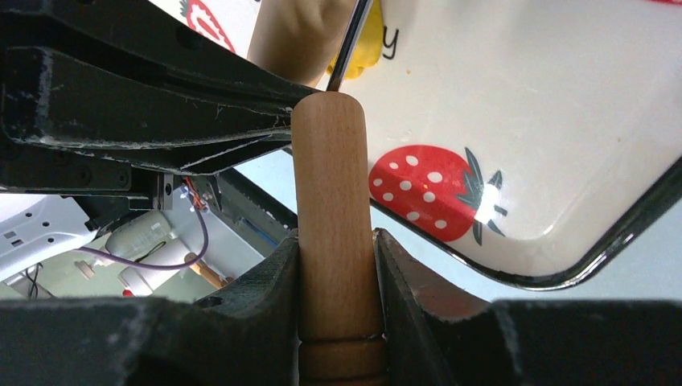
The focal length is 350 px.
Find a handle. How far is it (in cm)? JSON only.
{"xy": [342, 351], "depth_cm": 9.9}
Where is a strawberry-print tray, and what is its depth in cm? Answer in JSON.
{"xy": [519, 92], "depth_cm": 14.3}
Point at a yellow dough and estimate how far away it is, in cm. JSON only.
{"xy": [370, 42], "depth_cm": 17.2}
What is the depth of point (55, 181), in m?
0.095
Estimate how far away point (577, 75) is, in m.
0.126
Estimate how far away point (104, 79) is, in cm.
9.1
